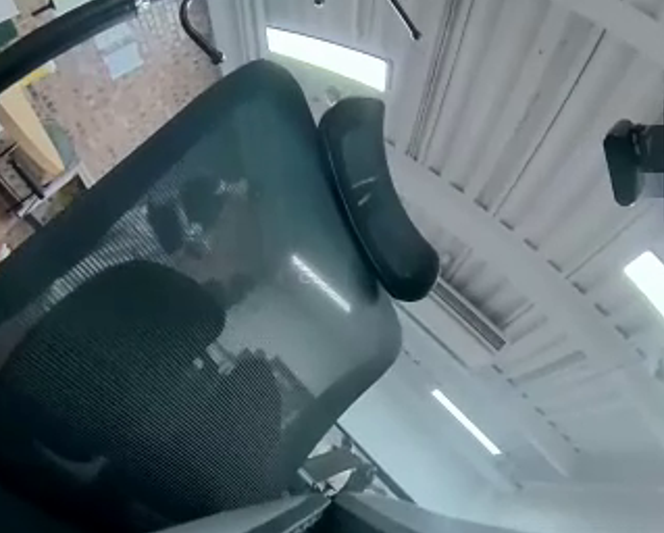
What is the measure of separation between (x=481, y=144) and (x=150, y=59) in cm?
271.8

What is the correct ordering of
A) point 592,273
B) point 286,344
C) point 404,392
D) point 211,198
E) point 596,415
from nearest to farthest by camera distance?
point 211,198
point 286,344
point 592,273
point 596,415
point 404,392

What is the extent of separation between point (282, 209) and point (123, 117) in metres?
2.99

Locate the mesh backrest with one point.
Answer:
(150, 359)

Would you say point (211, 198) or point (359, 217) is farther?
point (359, 217)

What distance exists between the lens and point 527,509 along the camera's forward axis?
293.9cm

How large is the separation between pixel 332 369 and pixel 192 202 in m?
0.30

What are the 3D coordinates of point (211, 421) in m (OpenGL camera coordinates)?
(-0.133, -0.166, -0.300)

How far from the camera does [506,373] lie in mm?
3122

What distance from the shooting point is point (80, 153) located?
227.3 cm

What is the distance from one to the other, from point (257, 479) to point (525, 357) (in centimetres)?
323.8

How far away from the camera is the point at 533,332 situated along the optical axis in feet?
8.36

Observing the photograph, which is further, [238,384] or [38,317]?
[238,384]

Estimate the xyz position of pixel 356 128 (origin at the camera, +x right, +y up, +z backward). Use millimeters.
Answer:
(36, 199, -447)

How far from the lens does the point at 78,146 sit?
2.23 metres

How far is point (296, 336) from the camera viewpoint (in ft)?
1.30

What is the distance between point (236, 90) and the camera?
0.33 meters

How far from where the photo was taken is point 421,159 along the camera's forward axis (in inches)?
101.45
